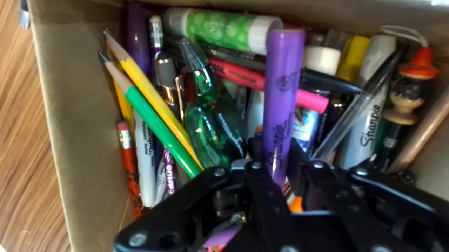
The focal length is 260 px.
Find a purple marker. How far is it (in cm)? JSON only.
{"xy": [284, 74], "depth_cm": 12.3}
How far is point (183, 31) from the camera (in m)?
0.16
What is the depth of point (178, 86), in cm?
15.9
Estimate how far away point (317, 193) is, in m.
0.11
